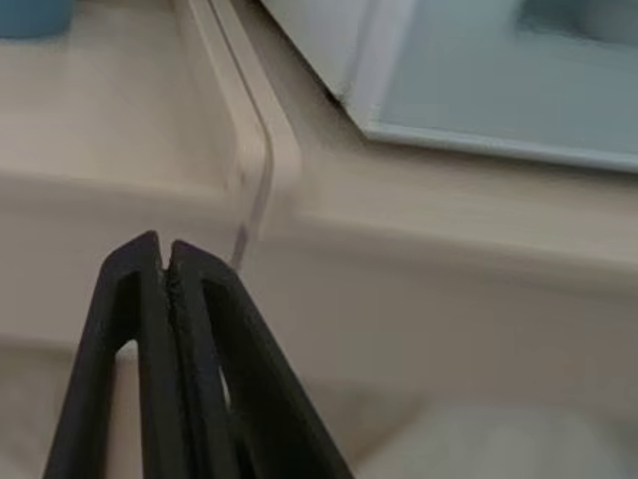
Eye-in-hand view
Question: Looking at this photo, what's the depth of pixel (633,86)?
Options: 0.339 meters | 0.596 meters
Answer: 0.596 meters

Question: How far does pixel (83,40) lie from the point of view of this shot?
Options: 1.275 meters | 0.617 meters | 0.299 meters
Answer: 0.617 meters

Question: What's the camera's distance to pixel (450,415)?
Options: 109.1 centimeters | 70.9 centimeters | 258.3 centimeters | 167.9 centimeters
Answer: 70.9 centimeters

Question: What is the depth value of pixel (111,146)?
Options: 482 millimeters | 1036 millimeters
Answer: 482 millimeters

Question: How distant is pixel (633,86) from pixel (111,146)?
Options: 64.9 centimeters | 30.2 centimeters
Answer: 30.2 centimeters

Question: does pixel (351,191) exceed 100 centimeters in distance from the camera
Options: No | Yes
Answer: No

